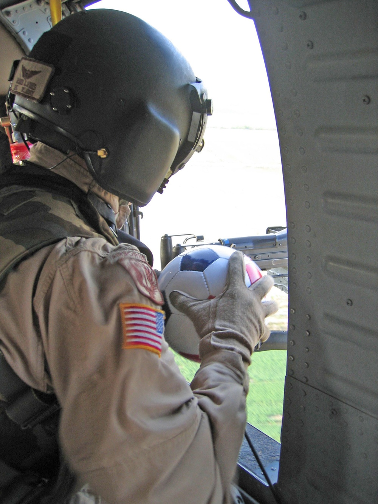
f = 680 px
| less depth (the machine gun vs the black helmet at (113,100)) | black helmet |
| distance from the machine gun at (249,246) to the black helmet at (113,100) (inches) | 43 |
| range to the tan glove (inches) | 44 |
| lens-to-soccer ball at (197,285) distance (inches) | 48 |
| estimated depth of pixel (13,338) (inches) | 36 |
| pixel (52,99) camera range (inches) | 42 |
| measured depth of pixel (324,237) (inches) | 39 |
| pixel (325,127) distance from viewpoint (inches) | 37 |
